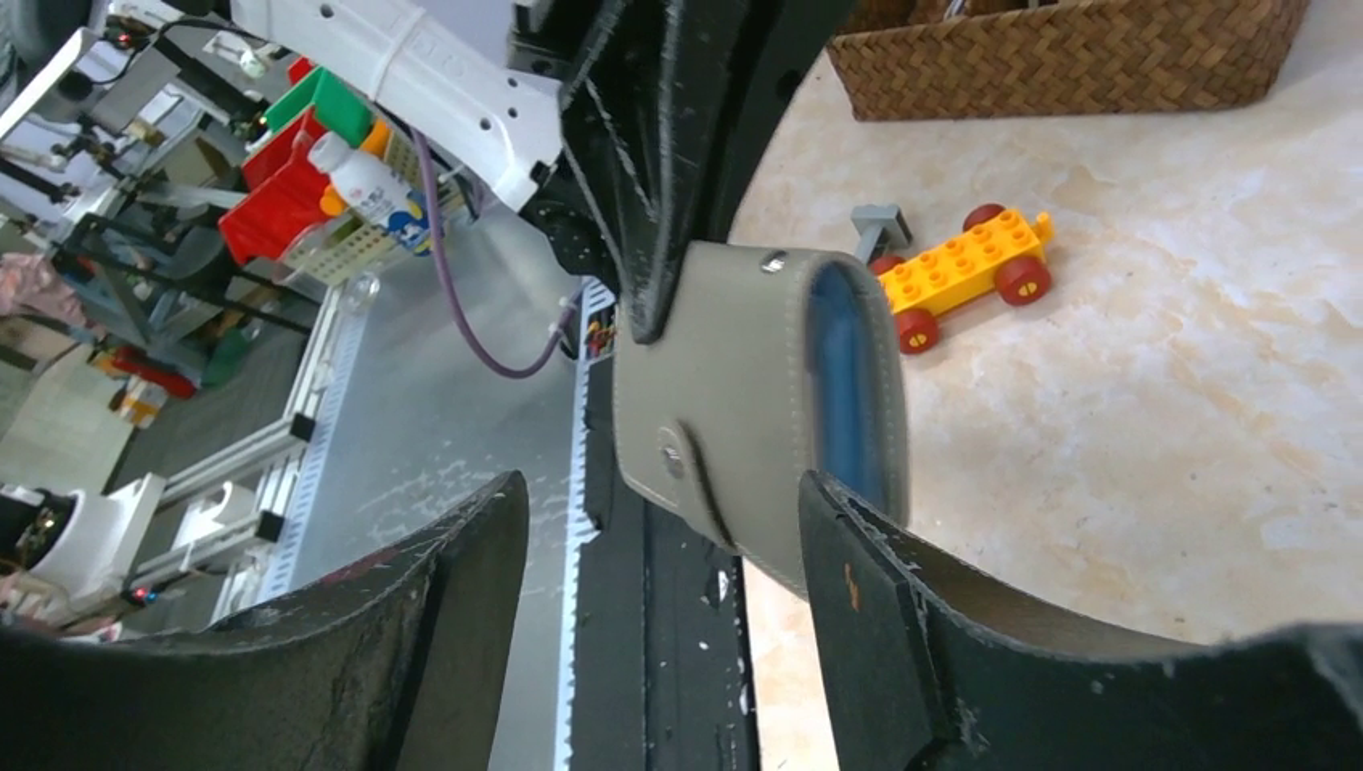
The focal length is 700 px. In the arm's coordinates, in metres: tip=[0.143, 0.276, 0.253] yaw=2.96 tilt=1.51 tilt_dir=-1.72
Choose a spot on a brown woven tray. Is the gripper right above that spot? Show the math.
Brown woven tray: at (1095, 55)
Spot straight below the gripper: (743, 549)
Error right in the image: about 0.173 m
Error up in the image: about 0.312 m
Image right, in the arm's axes = (cos(yaw), sin(yaw)) = (cos(2.96), sin(2.96)) = (-0.984, 0.181)
Image up, in the arm's axes = (-sin(yaw), cos(yaw)) = (-0.181, -0.984)
Move = error right * image right + error up * image up = 0.173 * (-0.984, 0.181) + 0.312 * (-0.181, -0.984) = (-0.227, -0.276) m
Goal = tip + move = (0.143, 0.276) + (-0.227, -0.276) = (-0.084, 0.000) m
Length of the move = sqrt((-0.227)^2 + (-0.276)^2) = 0.357 m
Lined up (within 0.02 m)? 0.357 >= 0.02, so no
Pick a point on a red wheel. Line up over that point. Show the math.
Red wheel: at (1024, 273)
Spot straight below the gripper: (743, 549)
Error right in the image: about 0.099 m
Error up in the image: about 0.199 m
Image right, in the arm's axes = (cos(yaw), sin(yaw)) = (cos(2.96), sin(2.96)) = (-0.984, 0.181)
Image up, in the arm's axes = (-sin(yaw), cos(yaw)) = (-0.181, -0.984)
Move = error right * image right + error up * image up = 0.099 * (-0.984, 0.181) + 0.199 * (-0.181, -0.984) = (-0.133, -0.178) m
Goal = tip + move = (0.143, 0.276) + (-0.133, -0.178) = (0.010, 0.098) m
Length of the move = sqrt((-0.133)^2 + (-0.178)^2) = 0.222 m
Lined up already (within 0.02 m)? 0.222 >= 0.02, so no
